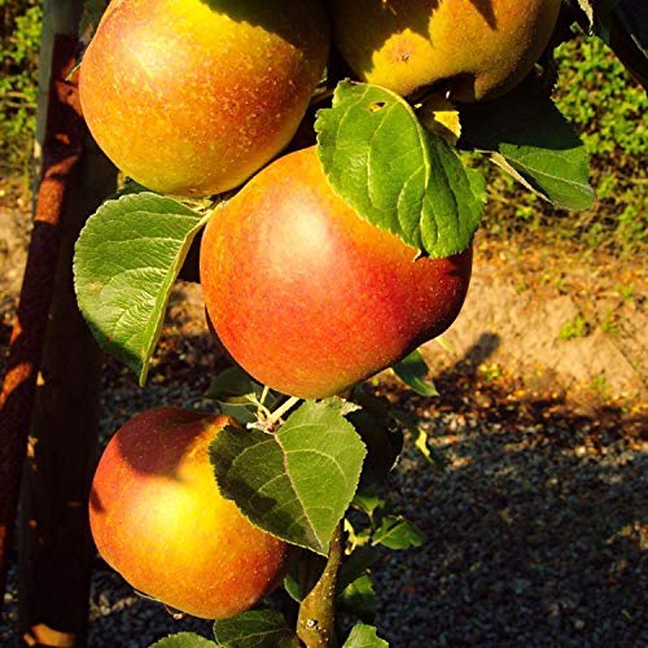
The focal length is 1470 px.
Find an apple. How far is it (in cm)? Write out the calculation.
Pixel: (319, 284)
Edge pixels: (205, 235), (438, 333)
Size in the image = √((438 − 205)² + (333 − 235)²) = 253 px
Actual size ≈ 7.1 cm
Distance from the camera = focal length × actual size / size in the image = 1470 × 7.1 / 253 = 41.3 cm
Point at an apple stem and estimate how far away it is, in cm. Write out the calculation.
Pixel: (275, 416)
Edge pixels: (248, 427), (298, 398)
Size in the image = √((298 − 248)² + (427 − 398)²) = 58 px
Actual size ≈ 1.9 cm
Distance from the camera = focal length × actual size / size in the image = 1470 × 1.9 / 58 = 48.2 cm
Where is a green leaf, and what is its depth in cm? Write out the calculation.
Pixel: (131, 272)
Edge pixels: (114, 355), (148, 193)
Size in the image = √((148 − 114)² + (355 − 193)²) = 166 px
Actual size ≈ 5.1 cm
Distance from the camera = focal length × actual size / size in the image = 1470 × 5.1 / 166 = 45.2 cm
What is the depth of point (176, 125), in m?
0.398
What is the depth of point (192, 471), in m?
0.462
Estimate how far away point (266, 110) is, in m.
0.403
